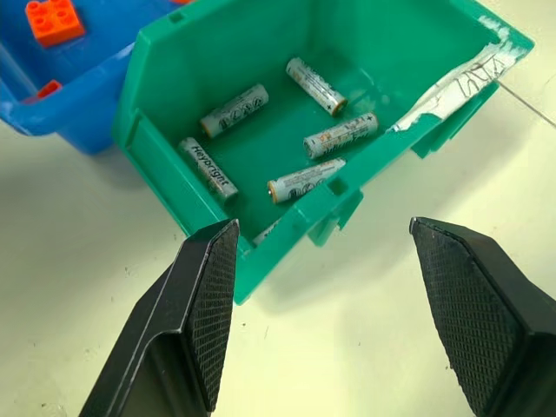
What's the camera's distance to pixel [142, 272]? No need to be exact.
20 centimeters
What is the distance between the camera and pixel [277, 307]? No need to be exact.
19 centimeters
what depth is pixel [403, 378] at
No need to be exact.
18 centimeters
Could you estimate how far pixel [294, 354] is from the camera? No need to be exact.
18 centimeters
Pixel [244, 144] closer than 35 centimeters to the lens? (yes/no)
Yes
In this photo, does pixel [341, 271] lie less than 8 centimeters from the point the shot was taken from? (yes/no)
No
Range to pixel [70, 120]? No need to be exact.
17 centimeters
